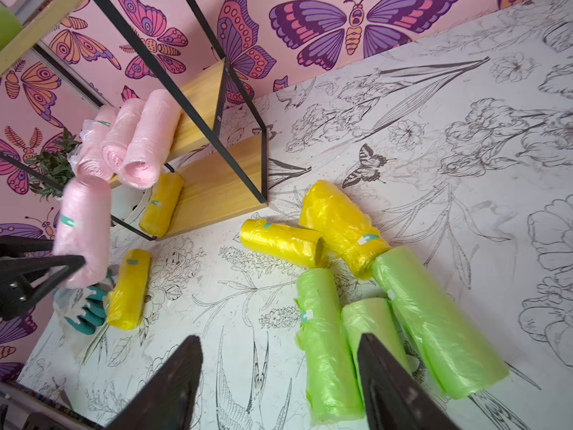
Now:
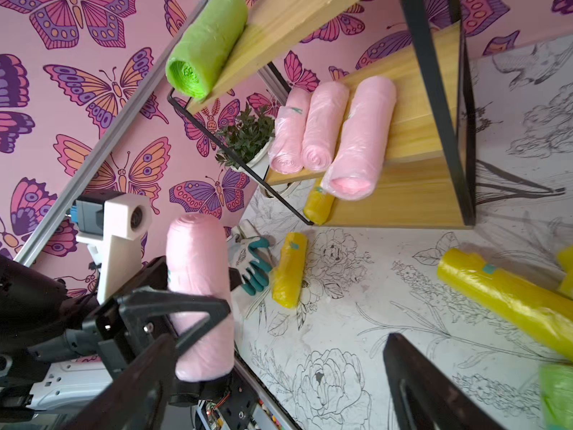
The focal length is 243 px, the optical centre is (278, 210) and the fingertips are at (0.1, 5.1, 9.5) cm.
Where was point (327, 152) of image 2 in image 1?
[124, 151]
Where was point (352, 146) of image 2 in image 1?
[136, 139]
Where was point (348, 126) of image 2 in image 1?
[137, 127]
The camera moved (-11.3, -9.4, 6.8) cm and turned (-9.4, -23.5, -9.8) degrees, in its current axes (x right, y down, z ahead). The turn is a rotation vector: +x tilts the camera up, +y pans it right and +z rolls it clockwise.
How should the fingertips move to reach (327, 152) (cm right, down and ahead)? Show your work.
In image 1: (124, 151)
Lens distortion: small
Without the rotation = (124, 151) rotated by (9.4, 23.5, 9.8) degrees = (249, 103)
Parallax in x = 249 − 327 = -78 px
Pixels from centre = 249 − 278 = -29 px
Depth = (focal length × move right − pixels from centre × move ahead) ÷ parallax = (243 × (-11.3) − (-29) × 6.8) ÷ (-78) = (-2745.9 − (-197.2)) ÷ (-78) = -2548.7 ÷ (-78) = 32.7 cm
Right of the camera ≈ 6.6 cm
Down from the camera ≈ -7.3 cm
Offset = (right, down, depth) − fingertips = (6.6, -7.3, 32.7) − (0.1, 5.1, 9.5) = (6.5, -12.4, 23.2) cm
Would closing now pinch that exact spot? no
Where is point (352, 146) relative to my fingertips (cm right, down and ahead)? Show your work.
In image 1: (136, 139)
Lens distortion: small
Without the rotation = (136, 139) rotated by (9.4, 23.5, 9.8) degrees = (260, 91)
Parallax in x = 260 − 352 = -92 px
Pixels from centre = 260 − 278 = -18 px
Depth = (focal length × move right − pixels from centre × move ahead) ÷ parallax = (243 × (-11.3) − (-18) × 6.8) ÷ (-92) = (-2745.9 − (-122.4)) ÷ (-92) = -2623.5 ÷ (-92) = 28.5 cm
Right of the camera ≈ 8.7 cm
Down from the camera ≈ -7.0 cm
Offset = (right, down, depth) − fingertips = (8.7, -7.0, 28.5) − (0.1, 5.1, 9.5) = (8.6, -12.1, 19.0) cm
Would closing now pinch that exact spot? no
